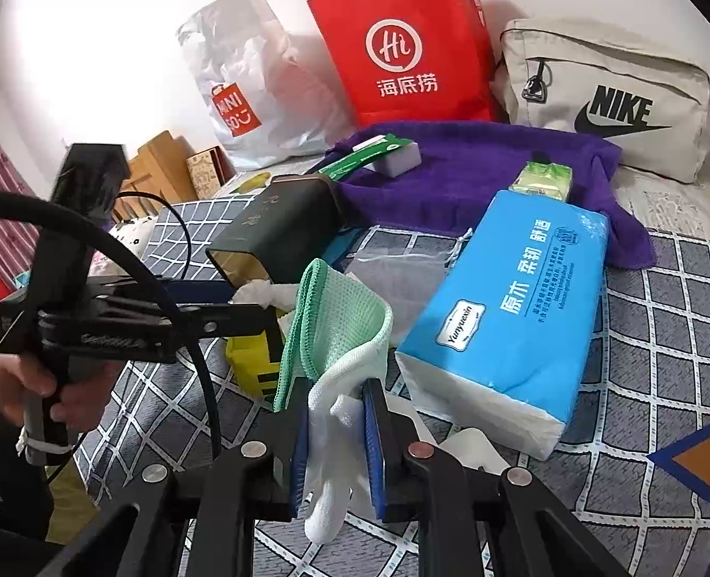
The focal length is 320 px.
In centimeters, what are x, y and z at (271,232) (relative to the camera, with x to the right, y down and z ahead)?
(-6.9, -4.7, 25.9)

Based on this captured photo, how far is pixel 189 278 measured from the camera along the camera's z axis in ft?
1.21

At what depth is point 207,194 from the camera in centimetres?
94.0

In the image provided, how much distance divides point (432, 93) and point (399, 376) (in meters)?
0.40

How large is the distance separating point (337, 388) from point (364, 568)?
0.11 m

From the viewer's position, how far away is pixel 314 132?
496 millimetres

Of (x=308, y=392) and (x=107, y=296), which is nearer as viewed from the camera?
(x=308, y=392)

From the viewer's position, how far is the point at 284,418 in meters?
0.09

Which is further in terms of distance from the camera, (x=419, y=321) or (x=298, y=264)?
(x=298, y=264)

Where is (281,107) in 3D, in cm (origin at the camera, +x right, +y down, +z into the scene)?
(-11.3, -29.0, 45.0)

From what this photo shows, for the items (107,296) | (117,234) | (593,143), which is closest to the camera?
(107,296)

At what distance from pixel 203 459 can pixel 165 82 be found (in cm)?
104.6

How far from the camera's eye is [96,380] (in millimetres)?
146

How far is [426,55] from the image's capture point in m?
0.35

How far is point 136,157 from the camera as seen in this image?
0.89 metres

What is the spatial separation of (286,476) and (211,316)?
11.3 cm

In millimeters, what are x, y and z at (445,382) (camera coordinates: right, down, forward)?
(41, 41, 137)

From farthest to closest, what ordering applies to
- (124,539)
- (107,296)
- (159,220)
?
1. (159,220)
2. (107,296)
3. (124,539)

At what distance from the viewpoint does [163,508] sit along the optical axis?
0.05 metres

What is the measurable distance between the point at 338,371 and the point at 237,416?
13.9 centimetres

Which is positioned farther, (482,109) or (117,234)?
(117,234)

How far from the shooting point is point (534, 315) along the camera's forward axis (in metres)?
0.13

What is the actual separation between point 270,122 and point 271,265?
337 millimetres
